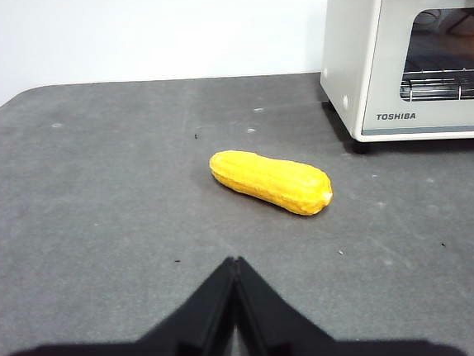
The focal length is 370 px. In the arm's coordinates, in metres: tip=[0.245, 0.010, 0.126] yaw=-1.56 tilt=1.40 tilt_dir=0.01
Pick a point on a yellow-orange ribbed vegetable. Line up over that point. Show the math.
Yellow-orange ribbed vegetable: at (271, 182)
Where the gripper would land: below the image
Offset right in the image ≈ 0.031 m
Offset up in the image ≈ 0.210 m
Image right, in the arm's axes = (cos(yaw), sin(yaw)) = (cos(-1.56), sin(-1.56)) = (0.011, -1.000)
Image up, in the arm's axes = (-sin(yaw), cos(yaw)) = (1.000, 0.011)
Move = offset right × image right + offset up × image up = 0.031 × (0.011, -1.000) + 0.210 × (1.000, 0.011) = (0.210, -0.029) m
Goal = tip + move = (0.245, 0.010) + (0.210, -0.029) = (0.455, -0.019) m
Distance to move = √(0.210² + (-0.029)²) = 0.212 m
Lined up before moving (within 0.02 m)? 0.212 ≥ 0.02, so no
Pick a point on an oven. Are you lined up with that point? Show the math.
Oven: at (410, 66)
Where the gripper would land: below the image
Offset right in the image ≈ 0.175 m
Offset up in the image ≈ 0.296 m
Image right, in the arm's axes = (cos(yaw), sin(yaw)) = (cos(-1.56), sin(-1.56)) = (0.011, -1.000)
Image up, in the arm's axes = (-sin(yaw), cos(yaw)) = (1.000, 0.011)
Move = offset right × image right + offset up × image up = 0.175 × (0.011, -1.000) + 0.296 × (1.000, 0.011) = (0.298, -0.172) m
Goal = tip + move = (0.245, 0.010) + (0.298, -0.172) = (0.543, -0.162) m
Distance to move = √(0.298² + (-0.172)²) = 0.344 m
Lined up (within 0.02 m)? 0.344 ≥ 0.02, so no
